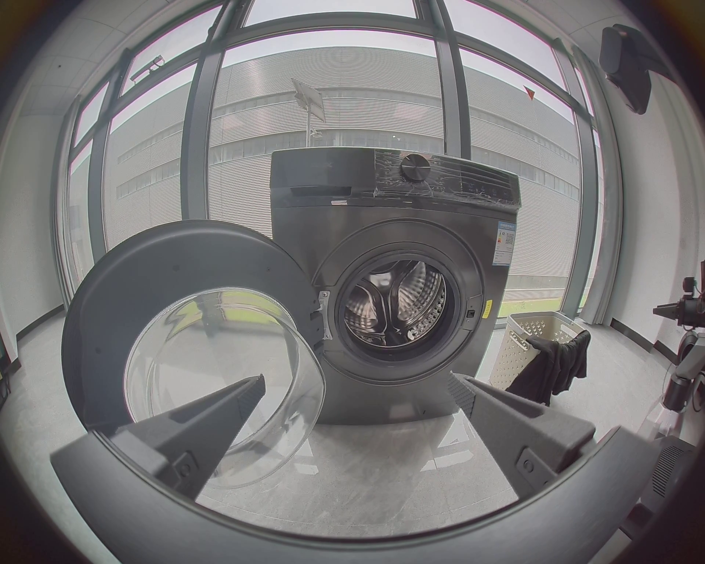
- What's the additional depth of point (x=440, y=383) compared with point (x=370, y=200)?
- 167 millimetres
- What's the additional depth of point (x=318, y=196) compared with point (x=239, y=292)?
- 117 millimetres
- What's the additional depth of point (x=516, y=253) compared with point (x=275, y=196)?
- 721 millimetres
